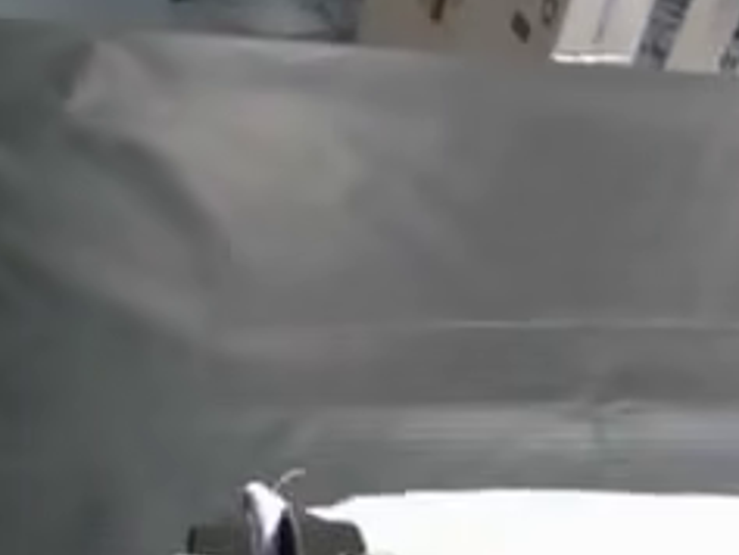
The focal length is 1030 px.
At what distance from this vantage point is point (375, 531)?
0.767ft

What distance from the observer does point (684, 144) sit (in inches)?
16.06

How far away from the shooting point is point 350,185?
0.340 m

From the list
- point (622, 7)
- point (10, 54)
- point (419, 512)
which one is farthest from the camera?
point (622, 7)

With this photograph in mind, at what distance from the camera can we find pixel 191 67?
1.237 feet

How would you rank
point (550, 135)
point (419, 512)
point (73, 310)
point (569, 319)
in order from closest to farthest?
point (419, 512)
point (73, 310)
point (569, 319)
point (550, 135)

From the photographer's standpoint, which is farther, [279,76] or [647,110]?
[647,110]

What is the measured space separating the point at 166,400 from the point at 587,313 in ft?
0.436

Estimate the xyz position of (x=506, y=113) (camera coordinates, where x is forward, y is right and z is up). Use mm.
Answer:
(399, 50, 62)

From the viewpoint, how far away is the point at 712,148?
41.3 cm

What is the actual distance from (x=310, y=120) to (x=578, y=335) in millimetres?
123

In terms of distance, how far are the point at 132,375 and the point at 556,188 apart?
6.89 inches

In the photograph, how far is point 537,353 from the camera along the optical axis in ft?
0.971

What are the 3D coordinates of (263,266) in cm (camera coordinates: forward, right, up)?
(29.9, -3.2, 0.3)

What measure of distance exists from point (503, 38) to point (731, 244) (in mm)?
1057

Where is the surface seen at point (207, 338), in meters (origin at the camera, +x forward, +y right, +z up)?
(0.271, -0.044, -0.016)

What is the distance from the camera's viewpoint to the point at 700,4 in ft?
5.008

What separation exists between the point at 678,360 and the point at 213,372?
13.7 centimetres

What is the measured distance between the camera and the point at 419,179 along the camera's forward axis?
1.156 feet

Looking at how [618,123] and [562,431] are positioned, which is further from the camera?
[618,123]

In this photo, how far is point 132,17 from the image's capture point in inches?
83.17

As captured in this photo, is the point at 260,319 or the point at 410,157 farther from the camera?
the point at 410,157

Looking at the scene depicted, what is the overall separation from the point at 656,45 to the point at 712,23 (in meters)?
1.044
